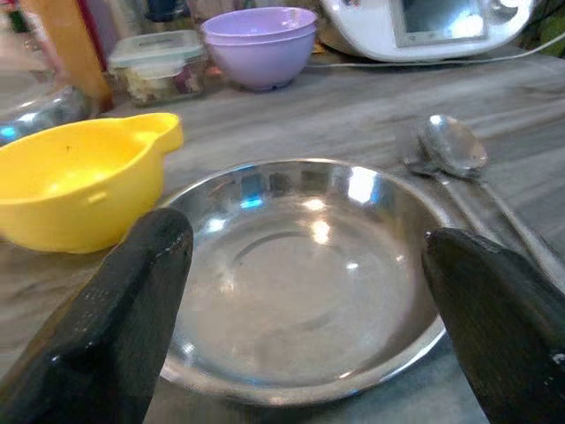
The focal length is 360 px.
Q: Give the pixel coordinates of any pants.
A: no pants in this image
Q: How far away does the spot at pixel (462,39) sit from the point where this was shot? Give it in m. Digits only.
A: 0.460
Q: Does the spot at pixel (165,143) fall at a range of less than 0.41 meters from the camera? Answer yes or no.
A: yes
